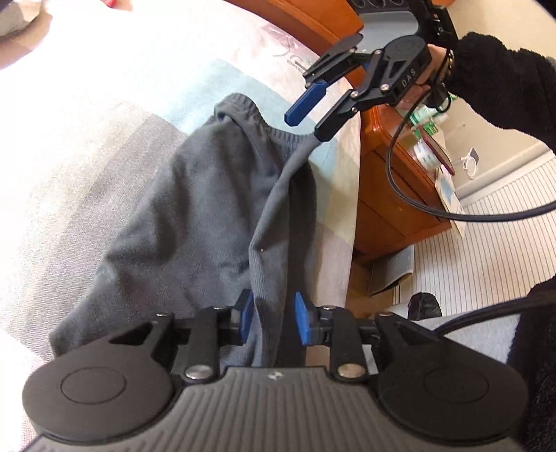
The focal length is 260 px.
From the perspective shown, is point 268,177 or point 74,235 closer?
point 74,235

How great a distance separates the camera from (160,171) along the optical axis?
20.2 cm

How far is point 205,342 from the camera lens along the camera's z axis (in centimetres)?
7.7

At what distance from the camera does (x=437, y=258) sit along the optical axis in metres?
1.047

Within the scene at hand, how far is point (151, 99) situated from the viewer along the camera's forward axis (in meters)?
0.230

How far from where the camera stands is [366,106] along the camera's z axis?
0.186 m

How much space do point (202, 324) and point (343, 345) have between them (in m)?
0.052

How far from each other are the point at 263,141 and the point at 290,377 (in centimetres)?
24.0

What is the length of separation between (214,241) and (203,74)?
238mm

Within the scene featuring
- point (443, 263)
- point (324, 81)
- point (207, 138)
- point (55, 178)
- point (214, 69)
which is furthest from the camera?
point (443, 263)

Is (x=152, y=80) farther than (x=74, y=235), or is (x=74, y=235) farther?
(x=152, y=80)

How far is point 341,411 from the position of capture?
0.044 metres

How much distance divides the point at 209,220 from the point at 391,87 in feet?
0.601

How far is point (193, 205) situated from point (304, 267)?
0.127 metres

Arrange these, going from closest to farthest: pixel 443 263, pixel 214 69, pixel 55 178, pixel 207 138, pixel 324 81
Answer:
pixel 55 178, pixel 207 138, pixel 324 81, pixel 214 69, pixel 443 263

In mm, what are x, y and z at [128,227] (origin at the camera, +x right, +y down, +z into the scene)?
(-106, -6, 167)

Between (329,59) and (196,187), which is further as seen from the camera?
(329,59)

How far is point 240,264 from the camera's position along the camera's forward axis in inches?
8.56

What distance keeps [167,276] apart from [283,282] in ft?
0.293

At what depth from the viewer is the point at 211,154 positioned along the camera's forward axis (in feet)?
0.707

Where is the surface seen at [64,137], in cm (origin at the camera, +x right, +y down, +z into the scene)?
(-18.8, -8.7, 16.2)

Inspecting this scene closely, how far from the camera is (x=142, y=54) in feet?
0.800

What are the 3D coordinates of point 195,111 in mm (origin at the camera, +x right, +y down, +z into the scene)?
(-90, -138, 258)
